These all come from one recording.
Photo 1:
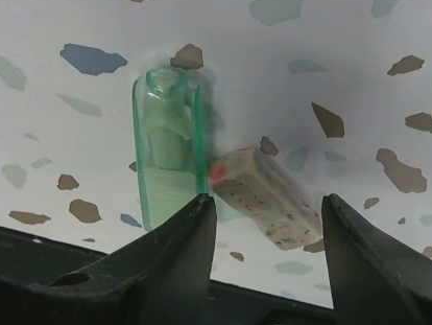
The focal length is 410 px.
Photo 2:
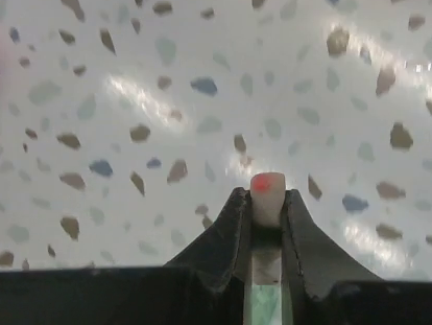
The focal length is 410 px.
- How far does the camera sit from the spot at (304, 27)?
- 27.5 cm
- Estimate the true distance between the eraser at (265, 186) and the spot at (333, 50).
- 17.5 cm
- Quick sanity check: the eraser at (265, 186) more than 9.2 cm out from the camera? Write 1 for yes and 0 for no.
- 1
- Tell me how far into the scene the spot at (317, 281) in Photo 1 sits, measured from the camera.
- 22.2 cm
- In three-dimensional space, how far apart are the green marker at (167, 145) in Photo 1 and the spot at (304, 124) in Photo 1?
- 4.6 cm
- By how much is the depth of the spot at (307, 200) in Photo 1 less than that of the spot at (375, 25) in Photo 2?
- 9.4 cm
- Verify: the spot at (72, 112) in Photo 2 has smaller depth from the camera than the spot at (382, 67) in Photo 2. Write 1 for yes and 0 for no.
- 0
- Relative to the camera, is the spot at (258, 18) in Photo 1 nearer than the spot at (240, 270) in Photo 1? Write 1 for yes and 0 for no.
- 1
